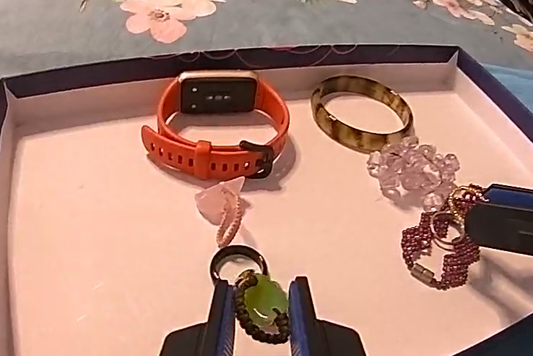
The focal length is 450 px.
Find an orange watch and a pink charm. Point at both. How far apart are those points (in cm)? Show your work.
Orange watch: at (195, 92), depth ~ 22.6 cm
Pink charm: at (219, 204), depth ~ 18.7 cm
Difference in the image plane ~ 5.7 cm
Depth difference = 22.6 - 18.7 = 3.9 cm
Total distance = sqrt(difference in the image plane**2 + depth difference**2) = sqrt(5.7**2 + 3.9**2) = 6.9 cm
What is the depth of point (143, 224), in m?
0.183
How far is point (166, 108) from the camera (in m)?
0.219
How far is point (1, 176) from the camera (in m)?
0.178
